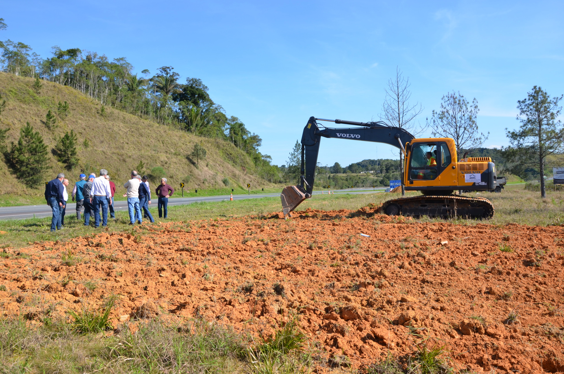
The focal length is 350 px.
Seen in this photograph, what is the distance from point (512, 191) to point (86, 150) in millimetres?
42134

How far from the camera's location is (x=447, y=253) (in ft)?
22.0

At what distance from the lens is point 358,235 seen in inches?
346

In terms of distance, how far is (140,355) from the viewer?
11.0 feet

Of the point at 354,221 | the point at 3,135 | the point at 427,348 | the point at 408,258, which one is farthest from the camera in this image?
the point at 3,135

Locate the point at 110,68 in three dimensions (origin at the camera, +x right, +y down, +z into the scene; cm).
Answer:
(-3038, -2107, 6238)

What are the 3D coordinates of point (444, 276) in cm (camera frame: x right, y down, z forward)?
(258, 142, 558)

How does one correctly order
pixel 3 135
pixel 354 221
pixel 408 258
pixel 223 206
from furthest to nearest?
pixel 3 135, pixel 223 206, pixel 354 221, pixel 408 258

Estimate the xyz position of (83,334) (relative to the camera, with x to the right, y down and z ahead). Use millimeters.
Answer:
(-2170, 1618, 3846)

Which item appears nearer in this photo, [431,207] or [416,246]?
[416,246]

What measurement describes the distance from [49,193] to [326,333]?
10496 mm

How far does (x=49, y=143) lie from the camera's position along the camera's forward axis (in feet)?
112

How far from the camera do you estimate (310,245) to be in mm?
7559

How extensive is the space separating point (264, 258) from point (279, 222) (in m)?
4.56

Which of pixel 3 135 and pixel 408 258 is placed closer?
pixel 408 258

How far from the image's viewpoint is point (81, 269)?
5.87 meters

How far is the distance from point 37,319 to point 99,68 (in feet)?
210

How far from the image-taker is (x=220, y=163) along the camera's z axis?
5341 centimetres

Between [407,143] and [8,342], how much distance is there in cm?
1177

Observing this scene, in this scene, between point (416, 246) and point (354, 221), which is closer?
point (416, 246)

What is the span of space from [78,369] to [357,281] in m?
3.75

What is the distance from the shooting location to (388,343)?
3.68 meters

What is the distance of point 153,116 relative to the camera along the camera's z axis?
58.6 m
